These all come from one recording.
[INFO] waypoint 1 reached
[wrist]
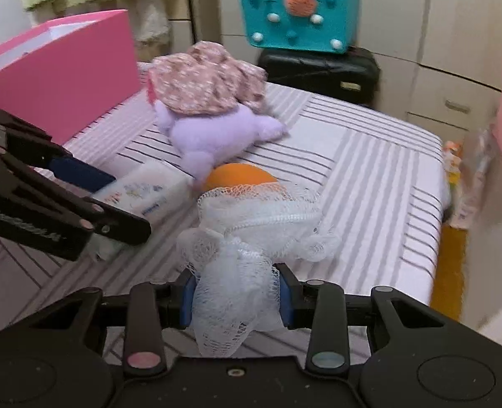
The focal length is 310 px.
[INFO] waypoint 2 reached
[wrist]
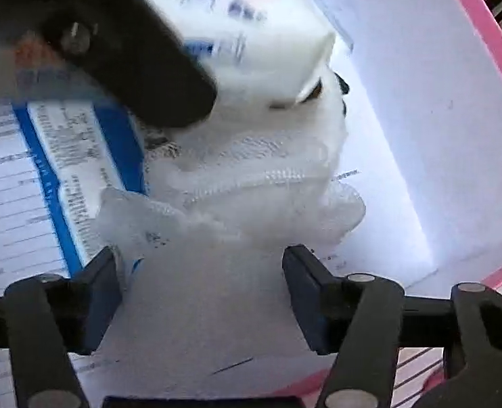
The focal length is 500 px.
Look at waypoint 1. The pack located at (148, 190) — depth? Approximately 206 mm.
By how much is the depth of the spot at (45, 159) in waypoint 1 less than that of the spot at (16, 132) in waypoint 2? 42 mm.
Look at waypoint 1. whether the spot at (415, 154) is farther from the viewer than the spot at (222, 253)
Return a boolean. True
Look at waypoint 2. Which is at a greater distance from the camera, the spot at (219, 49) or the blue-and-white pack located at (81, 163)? The blue-and-white pack located at (81, 163).
